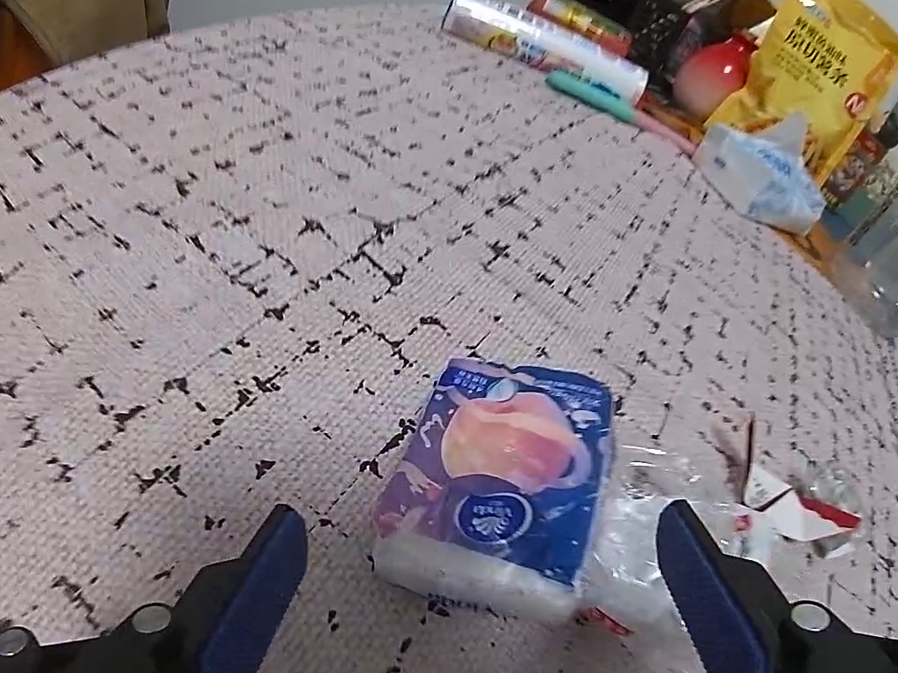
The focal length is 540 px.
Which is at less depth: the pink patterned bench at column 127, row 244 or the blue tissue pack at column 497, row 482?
the blue tissue pack
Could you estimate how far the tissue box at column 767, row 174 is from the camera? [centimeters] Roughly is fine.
41 centimeters
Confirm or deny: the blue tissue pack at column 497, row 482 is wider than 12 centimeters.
no
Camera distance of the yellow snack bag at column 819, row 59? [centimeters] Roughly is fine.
48 centimeters
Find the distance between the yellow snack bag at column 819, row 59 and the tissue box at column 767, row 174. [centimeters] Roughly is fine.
26 centimeters
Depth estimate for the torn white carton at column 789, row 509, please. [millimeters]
213 millimeters
